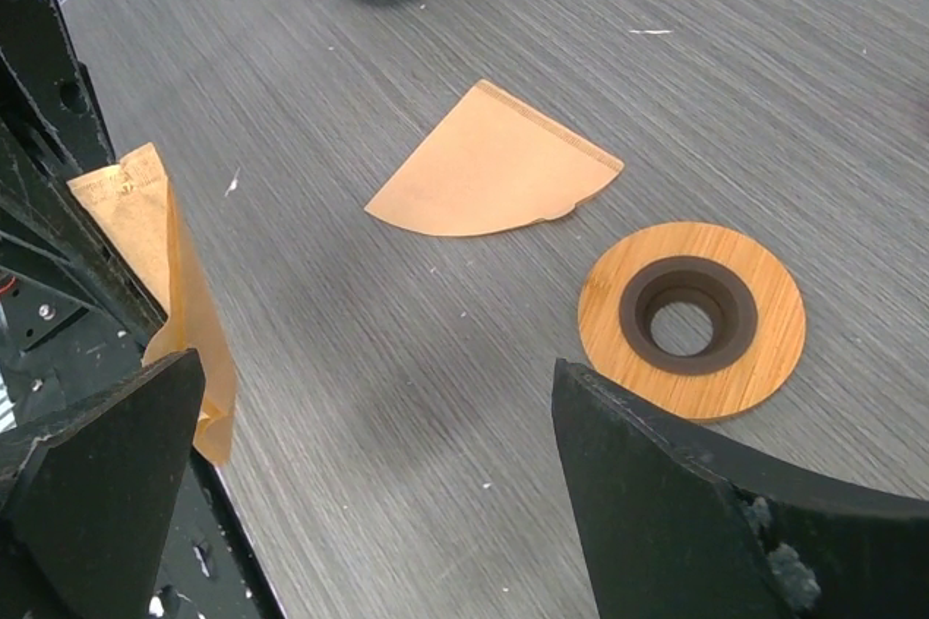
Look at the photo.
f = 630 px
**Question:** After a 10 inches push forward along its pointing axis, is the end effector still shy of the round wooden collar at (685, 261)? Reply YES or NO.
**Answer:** NO

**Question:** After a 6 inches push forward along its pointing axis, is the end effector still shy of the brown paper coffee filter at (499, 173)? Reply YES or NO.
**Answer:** YES

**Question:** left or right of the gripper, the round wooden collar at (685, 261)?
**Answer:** right

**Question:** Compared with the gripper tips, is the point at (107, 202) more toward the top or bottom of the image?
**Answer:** top

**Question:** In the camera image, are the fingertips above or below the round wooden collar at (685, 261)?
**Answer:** below

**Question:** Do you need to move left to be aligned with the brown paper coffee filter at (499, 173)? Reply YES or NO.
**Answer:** NO

